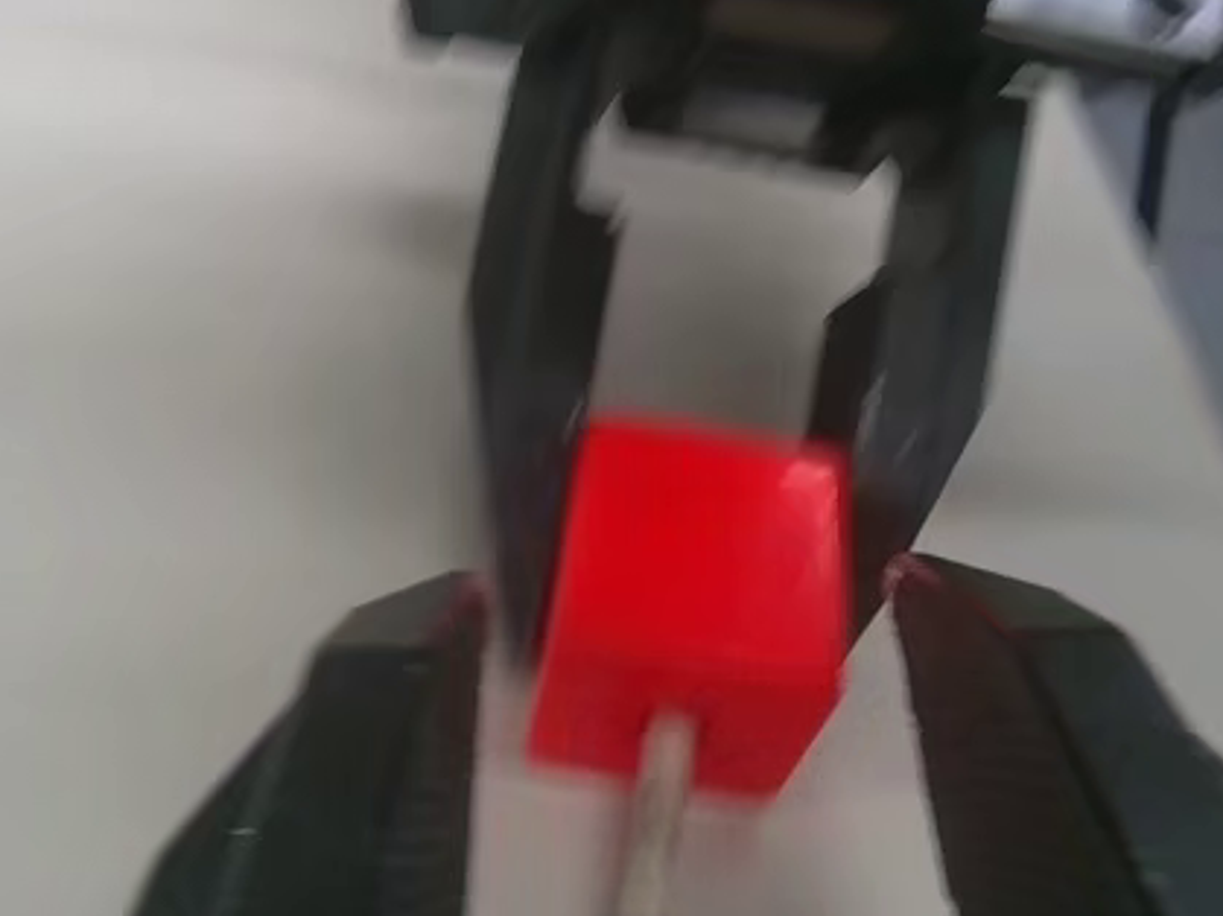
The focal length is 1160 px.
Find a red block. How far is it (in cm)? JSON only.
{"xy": [701, 599], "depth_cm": 11.5}
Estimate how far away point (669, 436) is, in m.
0.126
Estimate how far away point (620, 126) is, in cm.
15.0
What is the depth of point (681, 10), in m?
0.128
